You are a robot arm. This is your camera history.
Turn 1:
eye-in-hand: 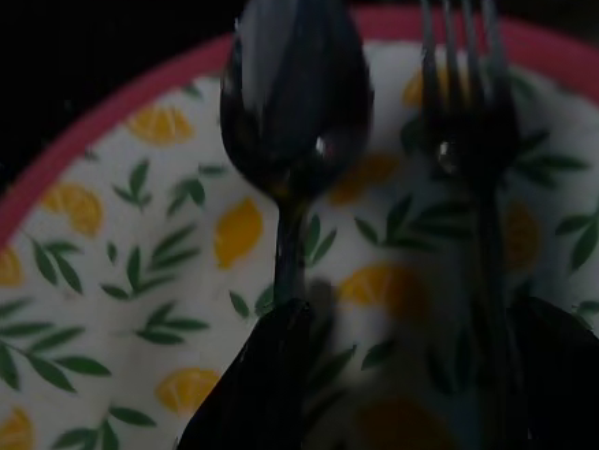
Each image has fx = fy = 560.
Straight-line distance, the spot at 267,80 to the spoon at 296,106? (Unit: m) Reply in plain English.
In the real scene, the spot at 267,80 and the spoon at 296,106 are separated by 0.012 m, point to point.
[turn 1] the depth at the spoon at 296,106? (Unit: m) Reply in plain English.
In camera coordinates, the spoon at 296,106 has a depth of 0.155 m.
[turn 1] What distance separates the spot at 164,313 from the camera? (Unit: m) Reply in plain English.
The depth at the spot at 164,313 is 0.150 m.
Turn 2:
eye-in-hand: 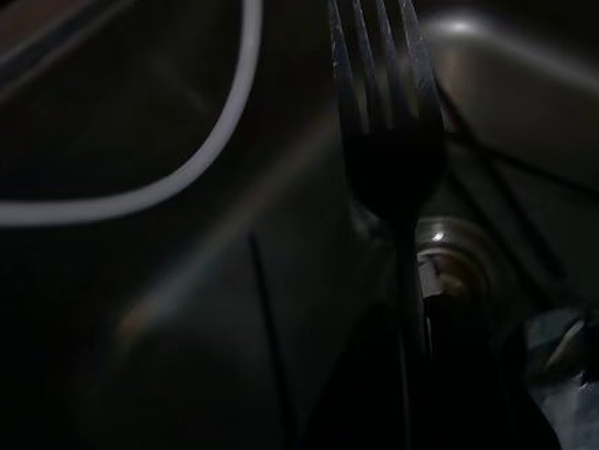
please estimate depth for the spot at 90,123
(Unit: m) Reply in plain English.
Seen from the camera, the spot at 90,123 lies at a depth of 0.304 m.
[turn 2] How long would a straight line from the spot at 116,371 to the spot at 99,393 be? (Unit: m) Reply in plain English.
The Euclidean distance from the spot at 116,371 to the spot at 99,393 measures 0.018 m.
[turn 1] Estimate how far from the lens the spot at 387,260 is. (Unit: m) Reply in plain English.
The spot at 387,260 lies at roughly 0.144 m from the camera.
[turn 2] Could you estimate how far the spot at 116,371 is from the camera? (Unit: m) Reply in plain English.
Relative to the camera, the spot at 116,371 sits at a depth of 0.376 m.
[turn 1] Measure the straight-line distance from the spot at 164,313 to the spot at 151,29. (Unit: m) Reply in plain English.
Between the spot at 164,313 and the spot at 151,29, the distance is 0.117 m.
